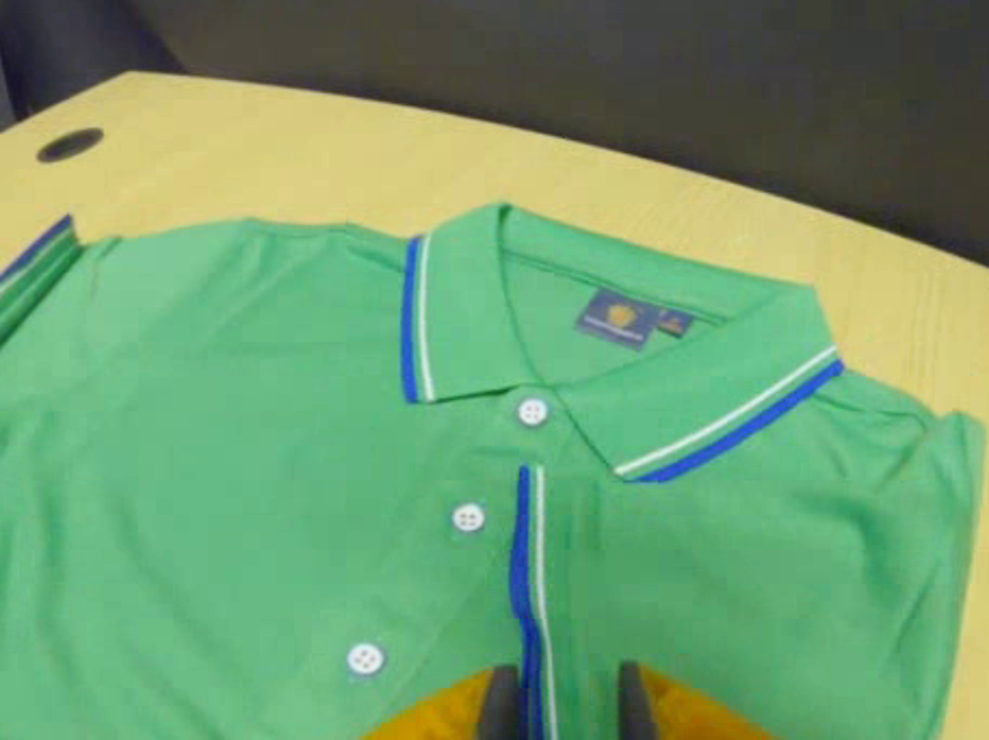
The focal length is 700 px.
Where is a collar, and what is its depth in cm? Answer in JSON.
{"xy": [702, 388], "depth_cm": 24.4}
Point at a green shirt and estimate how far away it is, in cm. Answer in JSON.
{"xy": [327, 464], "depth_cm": 21.1}
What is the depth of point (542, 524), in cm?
19.6
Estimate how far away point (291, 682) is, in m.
0.15
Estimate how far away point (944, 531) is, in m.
0.20
